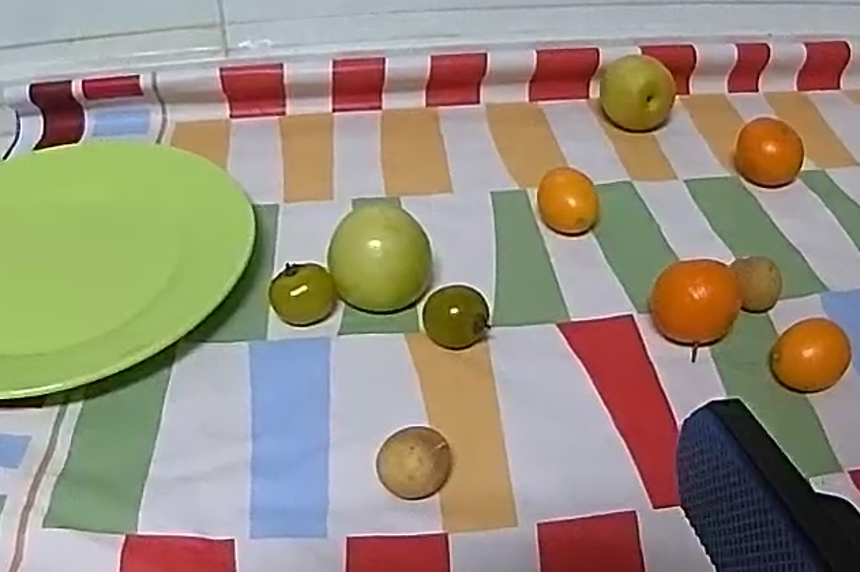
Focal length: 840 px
With x increasing to the right across the image, is the x-coordinate of the larger orange fruit near <699, 296> less than that of the large green fruit near <382, 252>?

no

Which appears later when sweeping across the photo from right to left, the large green fruit near <382, 252> or the larger orange fruit near <699, 296>?

the large green fruit

